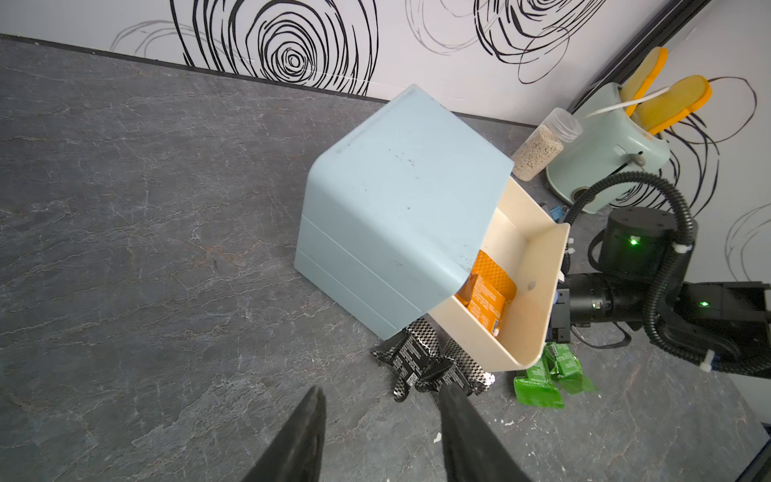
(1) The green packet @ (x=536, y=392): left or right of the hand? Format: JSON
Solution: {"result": "right"}
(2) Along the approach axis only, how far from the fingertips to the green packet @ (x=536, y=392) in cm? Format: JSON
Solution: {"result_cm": 16.0}
